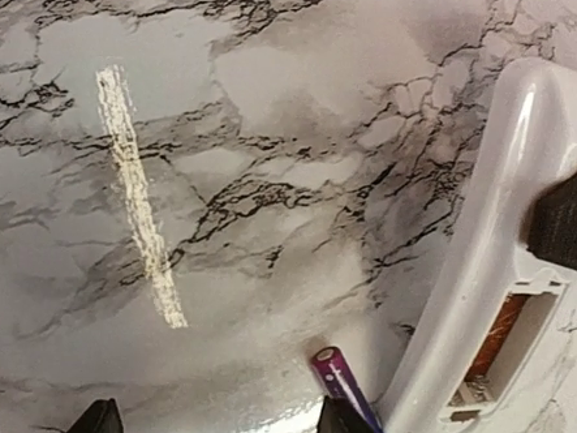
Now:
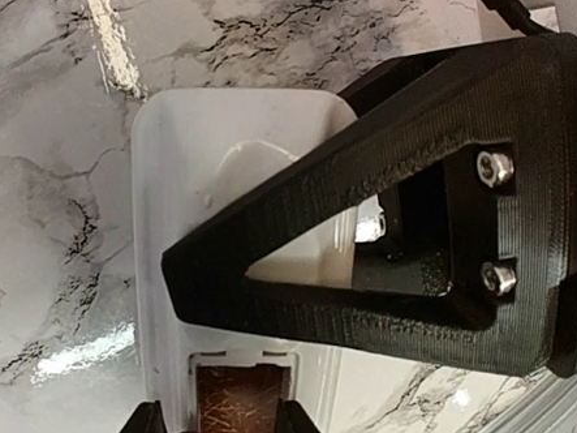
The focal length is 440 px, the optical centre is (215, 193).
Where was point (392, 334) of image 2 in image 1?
moved
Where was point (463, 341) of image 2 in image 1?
moved
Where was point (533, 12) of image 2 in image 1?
out of view
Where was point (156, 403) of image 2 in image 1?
on the gripper
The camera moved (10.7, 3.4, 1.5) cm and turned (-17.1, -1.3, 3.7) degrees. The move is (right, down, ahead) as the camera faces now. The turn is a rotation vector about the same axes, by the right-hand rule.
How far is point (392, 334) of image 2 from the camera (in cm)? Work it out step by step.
Match in image 1: it moved, so can't triangulate
Estimated depth ≈ 7.7 cm
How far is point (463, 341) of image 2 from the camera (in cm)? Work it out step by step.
Match in image 1: it moved, so can't triangulate
Estimated depth ≈ 7.3 cm
